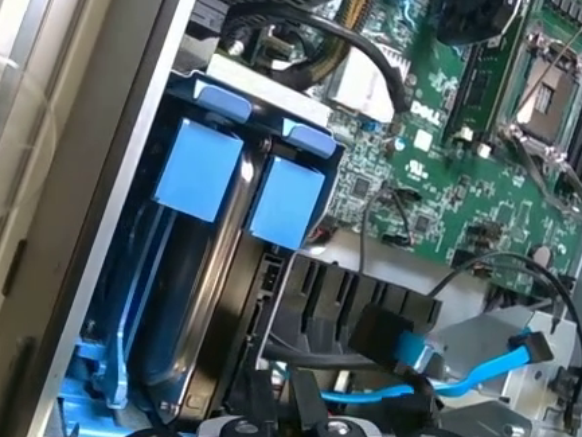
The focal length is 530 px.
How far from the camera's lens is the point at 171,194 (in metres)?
0.152

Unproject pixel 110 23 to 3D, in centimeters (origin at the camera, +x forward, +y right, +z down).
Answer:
(23.4, -8.3, -9.0)

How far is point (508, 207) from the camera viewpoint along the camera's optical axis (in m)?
0.420

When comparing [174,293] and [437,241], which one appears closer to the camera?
[174,293]

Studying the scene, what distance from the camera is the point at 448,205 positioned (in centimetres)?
39.0

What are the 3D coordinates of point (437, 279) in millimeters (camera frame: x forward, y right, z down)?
(414, 110, 45)

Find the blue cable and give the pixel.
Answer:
(484,365)

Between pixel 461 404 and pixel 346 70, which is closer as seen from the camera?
pixel 461 404

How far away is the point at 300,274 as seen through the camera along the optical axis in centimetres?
25.1

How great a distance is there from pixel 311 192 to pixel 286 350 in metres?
0.062

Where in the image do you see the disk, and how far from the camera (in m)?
(219, 264), 0.171 m

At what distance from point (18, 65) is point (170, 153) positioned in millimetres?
174

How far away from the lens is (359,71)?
1.063 ft

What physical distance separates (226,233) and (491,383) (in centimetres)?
22.7

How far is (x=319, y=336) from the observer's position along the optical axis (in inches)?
10.14

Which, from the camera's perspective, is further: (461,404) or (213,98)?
(461,404)

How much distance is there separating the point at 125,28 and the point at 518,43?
30.7 cm

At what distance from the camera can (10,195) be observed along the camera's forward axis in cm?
27.5

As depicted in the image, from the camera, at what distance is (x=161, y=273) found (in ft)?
0.624
